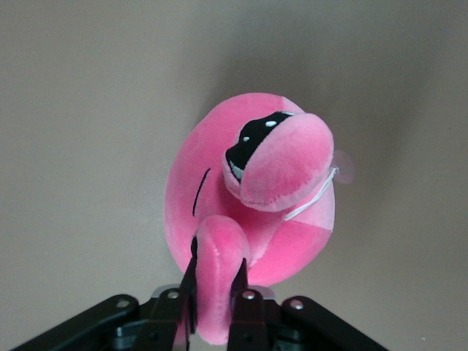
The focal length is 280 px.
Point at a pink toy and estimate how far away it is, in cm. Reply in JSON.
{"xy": [249, 189], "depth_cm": 15.0}
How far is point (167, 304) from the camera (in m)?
0.112
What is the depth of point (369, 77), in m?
0.314
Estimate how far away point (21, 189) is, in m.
0.315
